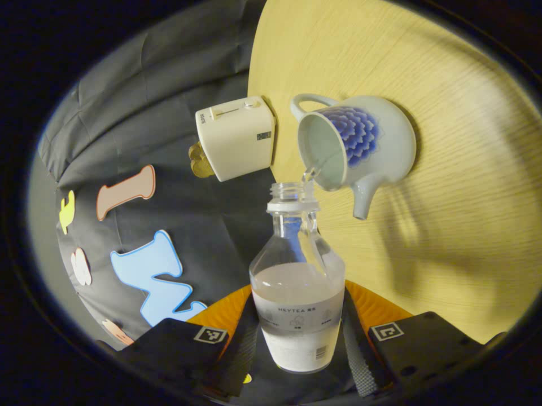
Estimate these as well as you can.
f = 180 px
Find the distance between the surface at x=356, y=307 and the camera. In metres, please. roughly 0.085 m
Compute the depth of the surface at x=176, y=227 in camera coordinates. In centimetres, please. roughly 48.6 cm
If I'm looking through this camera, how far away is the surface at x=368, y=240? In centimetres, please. roughly 23.6 cm
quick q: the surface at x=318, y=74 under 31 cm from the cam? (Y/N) Y
